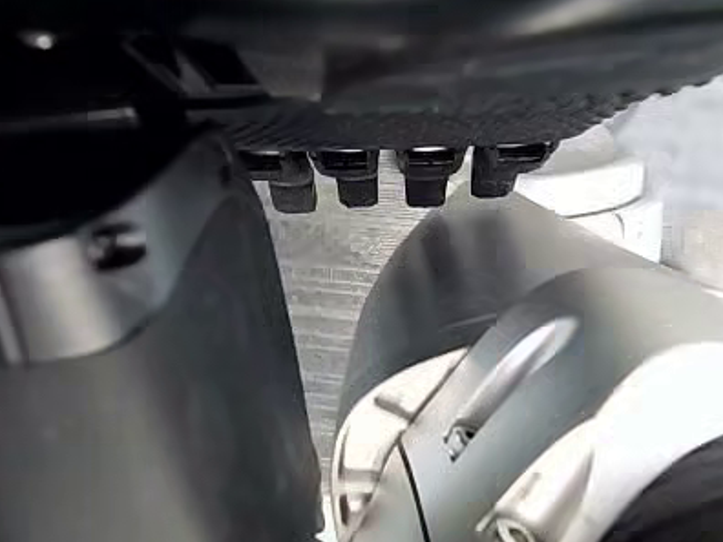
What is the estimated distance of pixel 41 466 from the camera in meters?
0.05

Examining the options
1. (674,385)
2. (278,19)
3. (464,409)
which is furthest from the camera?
(464,409)

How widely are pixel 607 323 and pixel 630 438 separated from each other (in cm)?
2.0

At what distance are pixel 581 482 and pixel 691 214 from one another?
58.4 cm

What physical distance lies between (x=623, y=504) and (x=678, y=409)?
1.7 centimetres

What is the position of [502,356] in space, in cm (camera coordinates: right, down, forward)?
(2.8, 1.7, 10.7)

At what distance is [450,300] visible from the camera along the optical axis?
141 mm

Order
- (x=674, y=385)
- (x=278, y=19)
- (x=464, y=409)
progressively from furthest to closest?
(x=464, y=409) > (x=674, y=385) > (x=278, y=19)

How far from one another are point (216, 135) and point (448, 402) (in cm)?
7.6

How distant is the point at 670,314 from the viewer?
9.1cm

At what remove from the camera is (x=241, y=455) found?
2.39 inches

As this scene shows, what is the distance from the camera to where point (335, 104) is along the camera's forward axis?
0.202ft

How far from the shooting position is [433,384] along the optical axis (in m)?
0.12

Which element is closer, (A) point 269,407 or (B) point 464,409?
(A) point 269,407

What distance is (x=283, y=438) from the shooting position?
0.222ft

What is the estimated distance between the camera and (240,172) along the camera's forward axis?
6.3cm

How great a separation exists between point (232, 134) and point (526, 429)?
0.212ft

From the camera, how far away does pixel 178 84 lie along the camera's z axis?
58 millimetres

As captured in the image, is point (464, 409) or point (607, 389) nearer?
point (607, 389)

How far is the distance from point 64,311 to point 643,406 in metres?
0.08

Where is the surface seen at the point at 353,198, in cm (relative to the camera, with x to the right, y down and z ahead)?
(-0.2, -1.7, 13.3)

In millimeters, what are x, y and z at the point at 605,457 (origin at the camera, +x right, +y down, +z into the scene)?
(37, 29, 81)

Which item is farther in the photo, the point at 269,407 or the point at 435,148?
the point at 435,148
